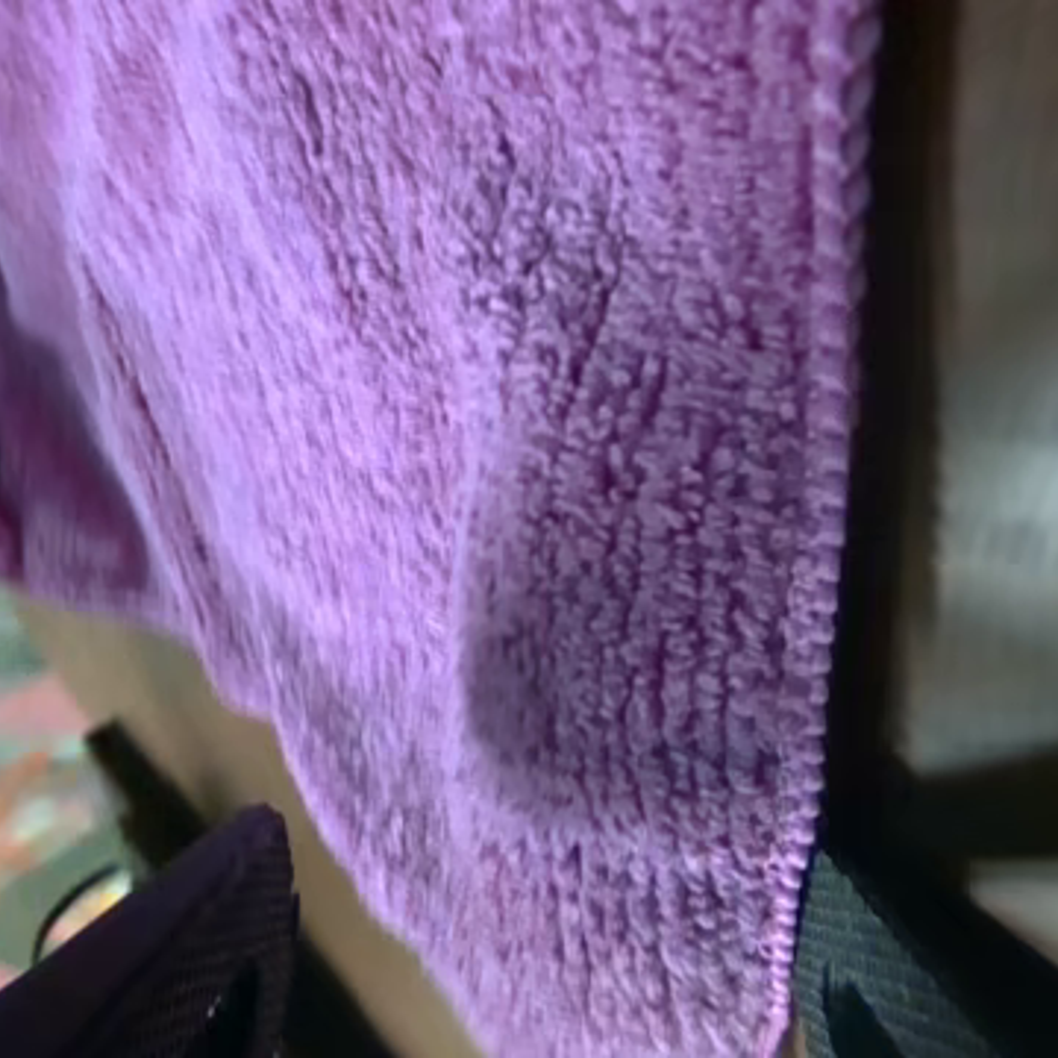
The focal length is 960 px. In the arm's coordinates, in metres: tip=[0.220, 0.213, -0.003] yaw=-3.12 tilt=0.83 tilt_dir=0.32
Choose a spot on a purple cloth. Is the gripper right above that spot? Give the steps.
Purple cloth: at (401, 351)
Where the gripper would land: (648, 780)
Gap right in the picture ≈ -0.047 m
Gap up in the picture ≈ 0.032 m
Picture right, in the arm's axes = (cos(yaw), sin(yaw)) = (cos(-3.12), sin(-3.12)) = (-1.000, -0.022)
Picture up, in the arm's axes = (-sin(yaw), cos(yaw)) = (0.022, -1.000)
Move = gap right × picture right + gap up × picture up = -0.047 × (-1.000, -0.022) + 0.032 × (0.022, -1.000) = (0.048, -0.031) m
Target = tip + move = (0.220, 0.213) + (0.048, -0.031) = (0.268, 0.182) m
Distance to move = √(0.048² + (-0.031)²) = 0.057 m
Lined up (within 0.02 m)? 0.057 ≥ 0.02, so no
